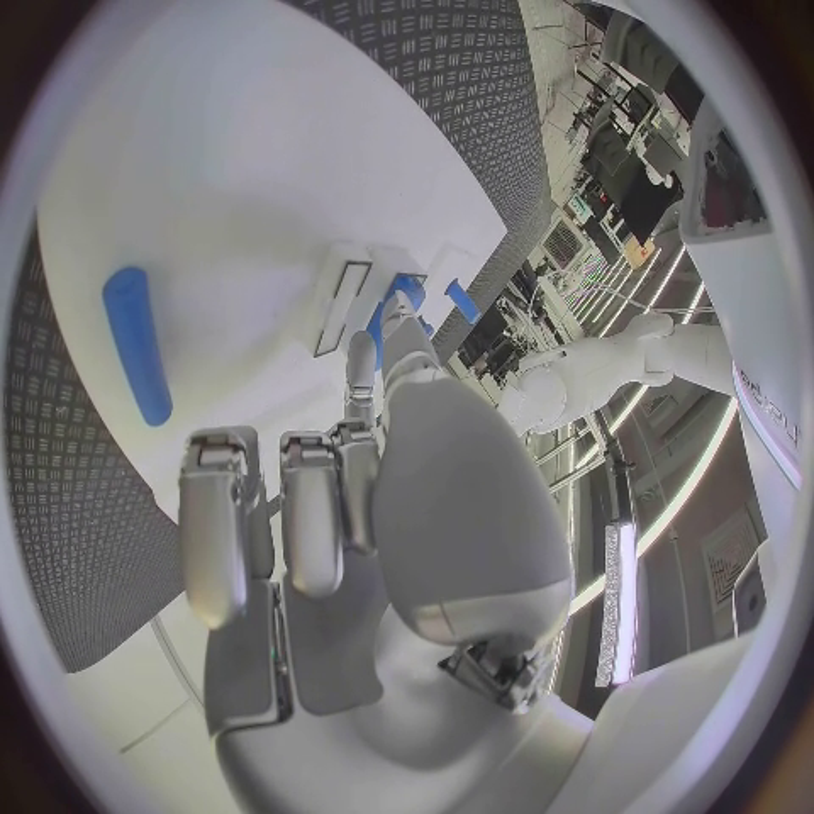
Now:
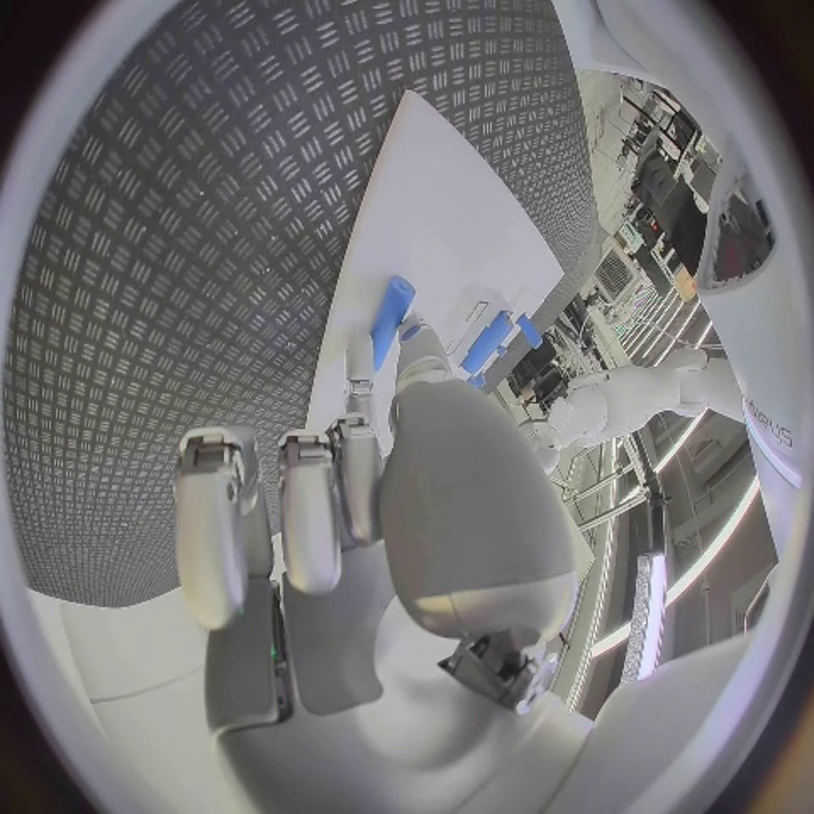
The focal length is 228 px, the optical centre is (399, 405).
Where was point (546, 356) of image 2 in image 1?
[497, 328]
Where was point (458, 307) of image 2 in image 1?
[325, 278]
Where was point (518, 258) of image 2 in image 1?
[429, 194]
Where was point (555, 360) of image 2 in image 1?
[506, 331]
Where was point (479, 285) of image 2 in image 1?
[358, 238]
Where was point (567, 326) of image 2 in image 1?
[516, 295]
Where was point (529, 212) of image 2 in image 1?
[436, 114]
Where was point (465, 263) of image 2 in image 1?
[309, 200]
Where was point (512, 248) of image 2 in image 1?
[414, 174]
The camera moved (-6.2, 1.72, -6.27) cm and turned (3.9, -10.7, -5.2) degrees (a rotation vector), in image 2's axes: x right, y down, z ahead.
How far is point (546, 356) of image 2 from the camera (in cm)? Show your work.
In image 1: (497, 328)
Lens distortion: too large to triangulate
Depth by eye ≈ 149.0 cm
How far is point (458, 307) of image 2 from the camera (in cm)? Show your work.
In image 1: (325, 278)
Lens distortion: too large to triangulate
Depth by eye ≈ 17.9 cm
